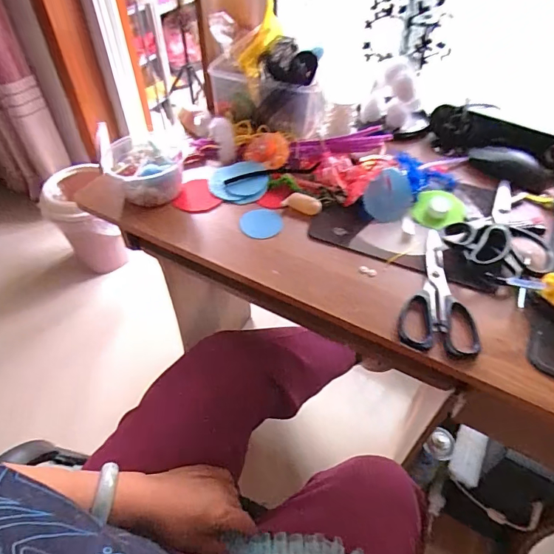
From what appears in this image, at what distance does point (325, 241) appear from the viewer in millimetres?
551

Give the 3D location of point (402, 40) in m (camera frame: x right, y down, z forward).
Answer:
(0.200, -0.377, 0.648)

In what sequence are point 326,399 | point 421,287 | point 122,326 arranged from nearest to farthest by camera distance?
point 421,287
point 122,326
point 326,399

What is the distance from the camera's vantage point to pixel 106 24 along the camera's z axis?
132.0 centimetres

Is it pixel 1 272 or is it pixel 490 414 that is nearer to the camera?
pixel 490 414

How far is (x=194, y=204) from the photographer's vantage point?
59.4cm

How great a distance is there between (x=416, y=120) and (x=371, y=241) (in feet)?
1.046

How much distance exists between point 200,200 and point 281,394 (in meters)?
0.297

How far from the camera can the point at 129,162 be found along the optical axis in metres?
0.585

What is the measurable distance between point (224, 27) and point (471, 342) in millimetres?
617

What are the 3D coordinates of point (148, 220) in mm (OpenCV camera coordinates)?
(-179, -80, 581)

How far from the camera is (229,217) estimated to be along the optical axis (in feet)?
1.923

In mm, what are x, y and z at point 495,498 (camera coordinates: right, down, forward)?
(393, 398, 764)

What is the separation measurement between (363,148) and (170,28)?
5.359 ft

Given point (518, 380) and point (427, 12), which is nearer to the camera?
point (518, 380)

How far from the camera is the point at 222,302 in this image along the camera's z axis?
0.943 metres

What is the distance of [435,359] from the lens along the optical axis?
43.8 cm

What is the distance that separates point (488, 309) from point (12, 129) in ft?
5.055

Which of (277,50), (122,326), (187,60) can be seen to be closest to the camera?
(277,50)

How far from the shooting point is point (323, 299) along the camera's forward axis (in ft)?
1.591

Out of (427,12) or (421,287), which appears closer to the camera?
(421,287)

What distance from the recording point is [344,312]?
1.557 feet

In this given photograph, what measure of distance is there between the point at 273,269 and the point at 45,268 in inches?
47.00
